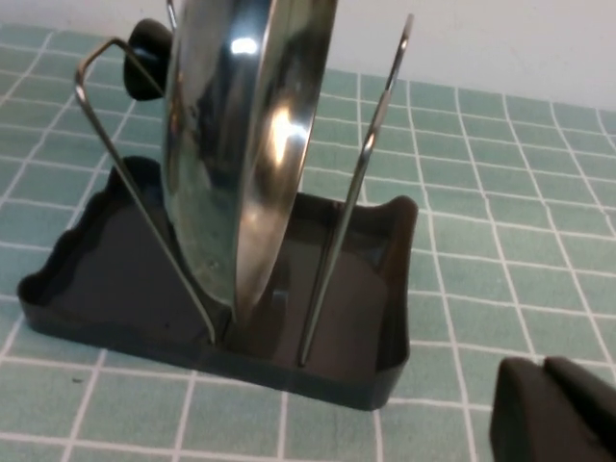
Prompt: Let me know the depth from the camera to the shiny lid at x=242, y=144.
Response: 20.5 centimetres

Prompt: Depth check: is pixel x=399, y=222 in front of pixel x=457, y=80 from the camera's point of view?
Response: yes

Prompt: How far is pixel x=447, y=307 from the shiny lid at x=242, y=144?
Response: 22.5 centimetres

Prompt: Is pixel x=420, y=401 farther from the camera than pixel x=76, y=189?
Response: no

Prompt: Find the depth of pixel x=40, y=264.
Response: 35.3 centimetres

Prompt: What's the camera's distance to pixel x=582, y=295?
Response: 41.2 centimetres

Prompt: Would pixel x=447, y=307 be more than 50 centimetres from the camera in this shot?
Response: no

